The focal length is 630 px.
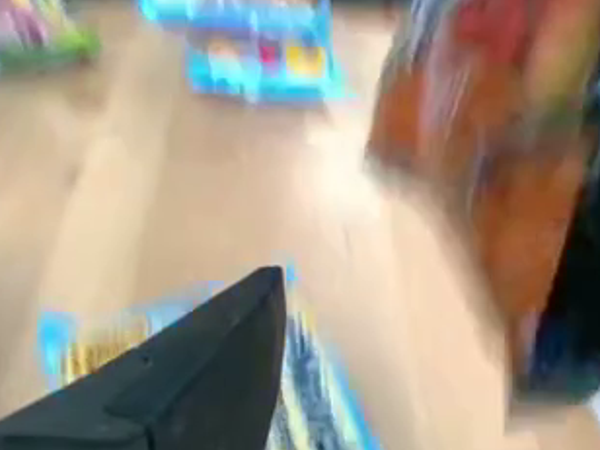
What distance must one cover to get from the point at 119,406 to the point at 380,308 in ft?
0.889

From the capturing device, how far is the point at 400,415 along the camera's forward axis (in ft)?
0.929

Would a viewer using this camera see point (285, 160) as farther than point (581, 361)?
Yes

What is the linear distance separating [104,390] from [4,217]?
33.7 centimetres

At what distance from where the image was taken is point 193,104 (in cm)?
47.0

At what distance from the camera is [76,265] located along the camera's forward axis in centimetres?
34.7

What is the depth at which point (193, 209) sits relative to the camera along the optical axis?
0.383m

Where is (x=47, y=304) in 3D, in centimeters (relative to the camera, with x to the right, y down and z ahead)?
(-12.1, 3.8, 32.8)

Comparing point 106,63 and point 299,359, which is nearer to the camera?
point 299,359

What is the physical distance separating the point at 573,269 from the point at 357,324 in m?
0.240

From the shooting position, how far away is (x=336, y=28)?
57.4 cm

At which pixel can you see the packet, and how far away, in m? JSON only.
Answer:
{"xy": [509, 98], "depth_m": 0.098}

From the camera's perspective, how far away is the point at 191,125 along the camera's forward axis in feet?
1.471

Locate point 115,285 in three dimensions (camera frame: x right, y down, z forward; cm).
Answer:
(-9.2, 3.0, 33.9)

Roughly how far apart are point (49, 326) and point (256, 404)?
0.828 feet

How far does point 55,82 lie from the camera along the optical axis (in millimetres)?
482

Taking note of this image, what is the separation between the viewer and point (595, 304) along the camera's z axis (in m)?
0.089

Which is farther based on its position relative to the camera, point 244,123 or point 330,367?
point 244,123
